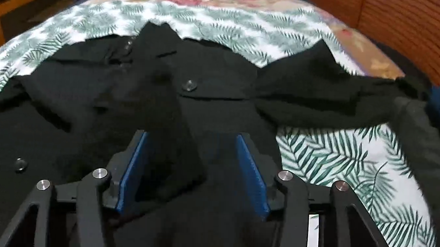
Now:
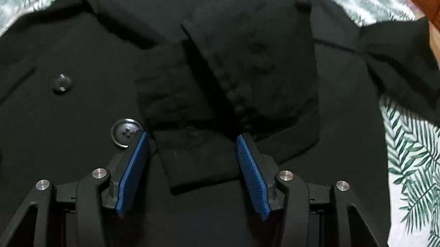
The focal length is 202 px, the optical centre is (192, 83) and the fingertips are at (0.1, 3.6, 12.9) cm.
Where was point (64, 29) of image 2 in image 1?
[12, 117]
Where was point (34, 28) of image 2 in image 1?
out of view
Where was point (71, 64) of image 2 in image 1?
[23, 148]
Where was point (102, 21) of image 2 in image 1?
[40, 111]
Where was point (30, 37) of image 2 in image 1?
out of view
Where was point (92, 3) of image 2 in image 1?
[30, 93]
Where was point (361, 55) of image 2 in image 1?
[252, 100]
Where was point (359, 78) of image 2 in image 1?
[249, 121]
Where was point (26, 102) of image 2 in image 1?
out of view
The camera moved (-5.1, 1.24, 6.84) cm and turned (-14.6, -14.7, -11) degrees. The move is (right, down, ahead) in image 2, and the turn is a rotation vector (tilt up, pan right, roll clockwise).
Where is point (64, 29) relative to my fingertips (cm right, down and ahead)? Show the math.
In image 1: (12, 117)
Lens distortion: too large to triangulate
Estimated depth ≈ 21.9 cm
Right of the camera ≈ -16.7 cm
Down from the camera ≈ -7.1 cm
From the fingertips = (right, down, depth) − fingertips = (-16.7, -7.1, 21.9) − (0.1, 3.6, 12.9) = (-16.8, -10.7, 9.0) cm
If I closed now, would that point be between the fingertips? no
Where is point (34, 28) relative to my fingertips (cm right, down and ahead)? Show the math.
In image 1: out of view, so can't triangulate
Estimated depth ≈ 20.8 cm
Right of the camera ≈ -21.8 cm
Down from the camera ≈ -7.6 cm
From the fingertips = (right, down, depth) − fingertips = (-21.8, -7.6, 20.8) − (0.1, 3.6, 12.9) = (-21.9, -11.2, 7.9) cm
If I closed now, would that point be between the fingertips? no
